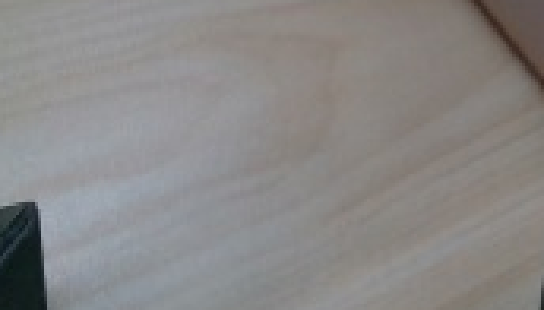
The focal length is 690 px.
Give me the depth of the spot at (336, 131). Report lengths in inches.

Its depth is about 5.9 inches.

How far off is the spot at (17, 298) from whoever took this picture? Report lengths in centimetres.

Its depth is about 8.4 centimetres.

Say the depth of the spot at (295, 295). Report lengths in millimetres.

Around 134 millimetres.

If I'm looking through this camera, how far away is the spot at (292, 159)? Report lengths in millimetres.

That's 144 millimetres.

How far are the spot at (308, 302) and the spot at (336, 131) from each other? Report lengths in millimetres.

That's roughly 38 millimetres.

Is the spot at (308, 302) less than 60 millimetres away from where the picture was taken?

no

